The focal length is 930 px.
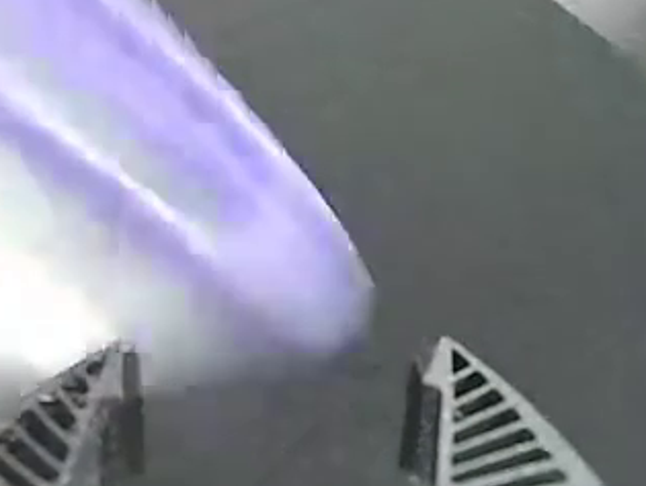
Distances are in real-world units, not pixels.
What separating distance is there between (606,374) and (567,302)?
0.03 meters

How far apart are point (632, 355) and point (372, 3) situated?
211 mm

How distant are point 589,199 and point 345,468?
180 millimetres

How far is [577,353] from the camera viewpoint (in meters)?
0.39

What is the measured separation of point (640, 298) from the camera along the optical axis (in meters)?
0.41

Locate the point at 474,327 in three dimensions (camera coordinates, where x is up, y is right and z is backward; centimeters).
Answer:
(-3.3, 5.9, -37.9)

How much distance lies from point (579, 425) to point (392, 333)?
3.00 inches

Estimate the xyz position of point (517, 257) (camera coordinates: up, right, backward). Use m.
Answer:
(-0.006, 0.081, -0.406)

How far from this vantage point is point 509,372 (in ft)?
1.22

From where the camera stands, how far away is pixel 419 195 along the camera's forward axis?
41.1 cm

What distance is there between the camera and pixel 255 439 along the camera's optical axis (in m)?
0.33

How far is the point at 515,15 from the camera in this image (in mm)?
497

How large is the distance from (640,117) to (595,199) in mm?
65

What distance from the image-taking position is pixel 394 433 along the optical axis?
34.4 cm

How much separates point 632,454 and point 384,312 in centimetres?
10.3

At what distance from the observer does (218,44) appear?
0.43 meters

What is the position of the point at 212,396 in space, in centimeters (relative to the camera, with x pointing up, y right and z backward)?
(-5.5, -4.0, -33.3)

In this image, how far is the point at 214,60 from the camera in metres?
0.43
